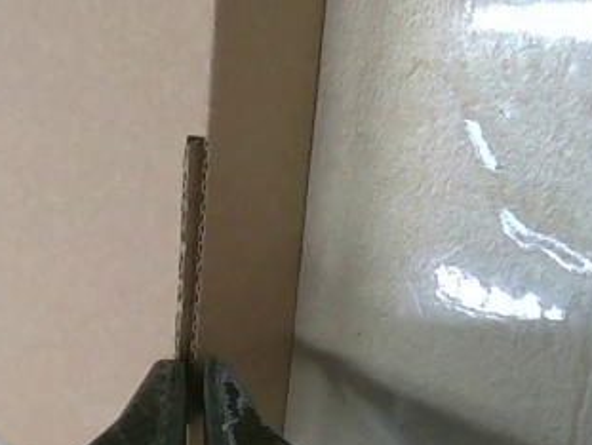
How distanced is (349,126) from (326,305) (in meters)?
0.04

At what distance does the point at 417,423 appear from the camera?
140mm

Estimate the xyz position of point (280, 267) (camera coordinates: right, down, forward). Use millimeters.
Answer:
(-3, 9, 157)

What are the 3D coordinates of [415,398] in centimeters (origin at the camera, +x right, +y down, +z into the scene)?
(2.2, 3.3, 14.0)

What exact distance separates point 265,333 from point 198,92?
0.05 m

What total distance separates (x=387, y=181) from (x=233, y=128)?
30mm

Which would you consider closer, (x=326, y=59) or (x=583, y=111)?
(x=583, y=111)

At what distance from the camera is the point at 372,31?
0.14 meters

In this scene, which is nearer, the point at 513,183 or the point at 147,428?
the point at 147,428

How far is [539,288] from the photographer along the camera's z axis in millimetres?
120

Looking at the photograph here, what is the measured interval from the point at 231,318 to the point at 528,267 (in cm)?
5.6

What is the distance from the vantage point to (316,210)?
159 millimetres

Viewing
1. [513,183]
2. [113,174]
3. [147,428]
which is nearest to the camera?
[147,428]

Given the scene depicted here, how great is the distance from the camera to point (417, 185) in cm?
13.8

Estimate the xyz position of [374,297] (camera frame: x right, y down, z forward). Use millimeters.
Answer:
(15, 15, 147)

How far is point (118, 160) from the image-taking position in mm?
148

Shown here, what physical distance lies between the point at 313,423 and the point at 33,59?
101mm

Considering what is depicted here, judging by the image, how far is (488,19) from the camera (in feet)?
0.41

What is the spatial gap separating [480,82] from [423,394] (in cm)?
5.6

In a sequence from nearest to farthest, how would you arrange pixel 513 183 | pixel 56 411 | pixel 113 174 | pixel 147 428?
1. pixel 147 428
2. pixel 513 183
3. pixel 113 174
4. pixel 56 411

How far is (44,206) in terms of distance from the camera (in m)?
0.17

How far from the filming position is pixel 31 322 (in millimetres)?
178

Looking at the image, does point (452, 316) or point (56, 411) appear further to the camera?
point (56, 411)
